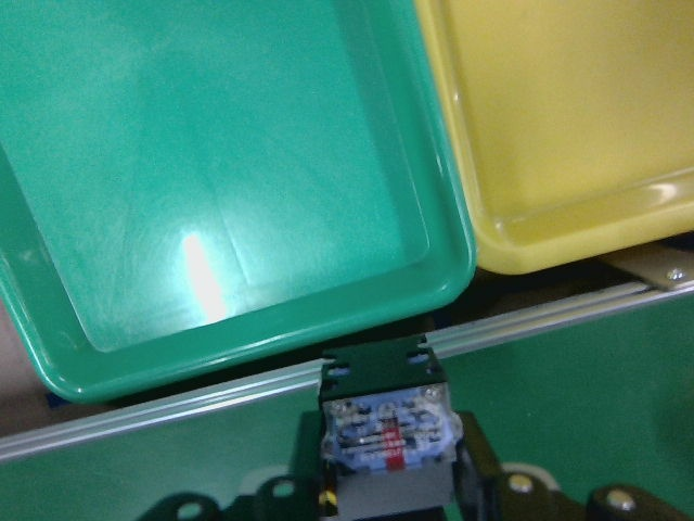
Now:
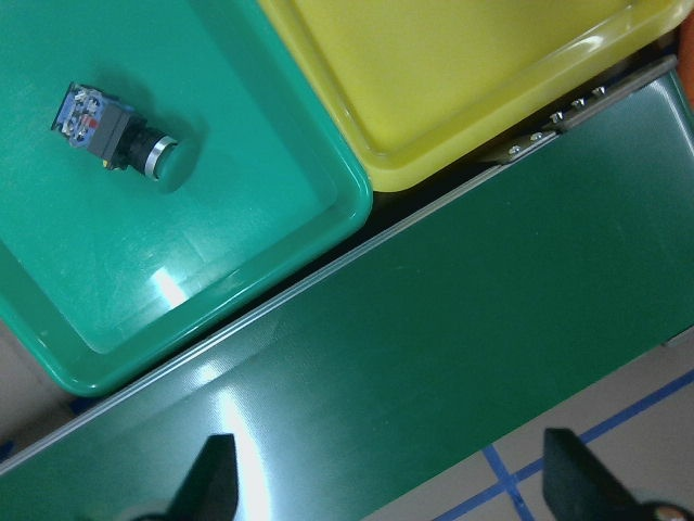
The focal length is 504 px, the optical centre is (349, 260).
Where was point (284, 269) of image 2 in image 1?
[341, 326]
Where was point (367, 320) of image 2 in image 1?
hidden
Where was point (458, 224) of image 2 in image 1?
[579, 346]
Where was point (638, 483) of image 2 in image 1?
out of view
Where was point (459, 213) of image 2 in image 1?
[585, 334]
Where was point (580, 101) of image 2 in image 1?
out of view
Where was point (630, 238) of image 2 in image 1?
out of view
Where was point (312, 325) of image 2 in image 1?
hidden
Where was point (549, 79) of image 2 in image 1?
out of view
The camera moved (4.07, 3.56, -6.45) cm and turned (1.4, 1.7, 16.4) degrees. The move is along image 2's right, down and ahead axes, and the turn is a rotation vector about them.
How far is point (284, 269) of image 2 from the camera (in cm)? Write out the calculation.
Match in image 1: (341, 326)
Lens distortion: small
Corrected for the turn = (341, 326) rotated by (-1.4, -1.7, -16.4) degrees = (347, 340)
Shift in y = 340 - 269 = 71 px
Pixels from centre = 340 - 260 = 80 px
Depth = (focal length * move down - pixels from centre * move ahead) / shift = (504 * 3.56 - 80 * (-6.45)) / 71 = (1794.24 - (-516)) / 71 = 2310.24 / 71 = 32.5 cm
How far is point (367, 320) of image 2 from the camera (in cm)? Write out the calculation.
Match in image 1: hidden, so can't triangulate
Depth ~ 30.2 cm
